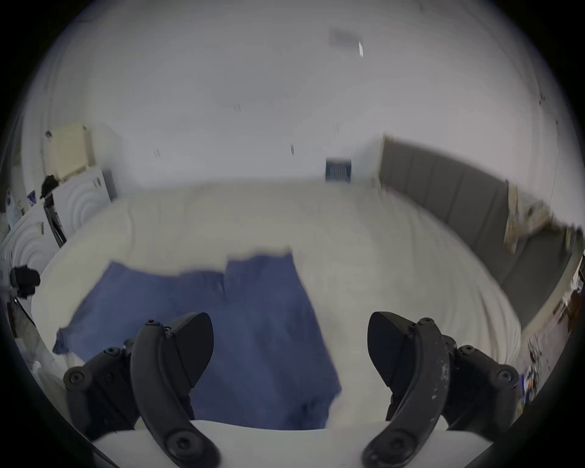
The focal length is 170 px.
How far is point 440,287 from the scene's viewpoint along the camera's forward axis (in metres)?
0.32

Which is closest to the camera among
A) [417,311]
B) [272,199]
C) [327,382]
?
[327,382]

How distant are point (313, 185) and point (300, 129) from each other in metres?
0.37

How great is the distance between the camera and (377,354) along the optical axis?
7.7 cm

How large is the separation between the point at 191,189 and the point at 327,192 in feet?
2.63

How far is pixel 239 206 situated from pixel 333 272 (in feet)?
1.58

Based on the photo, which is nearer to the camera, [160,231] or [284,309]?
[284,309]

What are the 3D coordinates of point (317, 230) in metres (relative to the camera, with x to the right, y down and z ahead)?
(0.078, -0.014, 0.543)

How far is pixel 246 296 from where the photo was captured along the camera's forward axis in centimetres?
33.0

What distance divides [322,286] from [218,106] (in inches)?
43.93

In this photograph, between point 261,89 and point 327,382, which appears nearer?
point 327,382

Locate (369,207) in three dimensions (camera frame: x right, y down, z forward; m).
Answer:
(0.327, -0.114, 0.685)

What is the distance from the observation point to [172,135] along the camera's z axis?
84.1cm

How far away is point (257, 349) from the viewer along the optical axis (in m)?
0.25

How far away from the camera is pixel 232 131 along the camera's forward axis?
0.90 m

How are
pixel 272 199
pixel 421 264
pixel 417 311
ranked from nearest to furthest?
pixel 417 311, pixel 421 264, pixel 272 199

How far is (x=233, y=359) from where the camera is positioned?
8.99 inches

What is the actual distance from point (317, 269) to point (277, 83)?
41.06 inches

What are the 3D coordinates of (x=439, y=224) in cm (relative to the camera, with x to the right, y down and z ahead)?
(56.0, -3.7, 50.2)

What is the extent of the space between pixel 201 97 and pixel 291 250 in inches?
42.61

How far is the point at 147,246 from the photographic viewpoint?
1.462 ft

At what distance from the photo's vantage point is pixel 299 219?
601mm

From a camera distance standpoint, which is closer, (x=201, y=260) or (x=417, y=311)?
(x=417, y=311)
